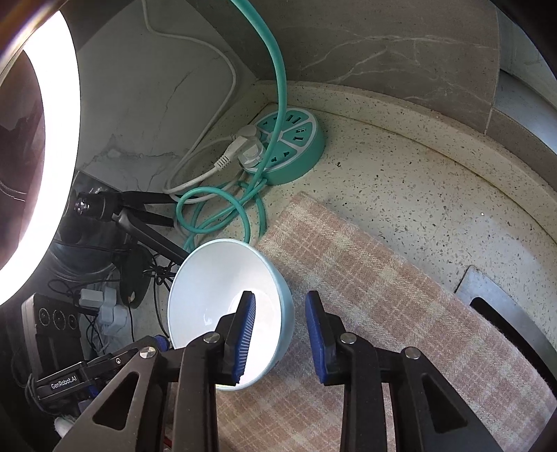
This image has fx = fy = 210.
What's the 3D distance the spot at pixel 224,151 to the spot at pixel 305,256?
About 263 mm.
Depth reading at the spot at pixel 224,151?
About 345 mm.
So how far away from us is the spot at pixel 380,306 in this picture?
About 145 mm.
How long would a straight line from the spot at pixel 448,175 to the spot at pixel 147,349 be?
About 277 mm.
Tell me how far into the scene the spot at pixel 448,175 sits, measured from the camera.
About 168 mm.
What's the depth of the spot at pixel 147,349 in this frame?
About 65 mm.
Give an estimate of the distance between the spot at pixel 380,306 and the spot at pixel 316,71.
About 280 mm.
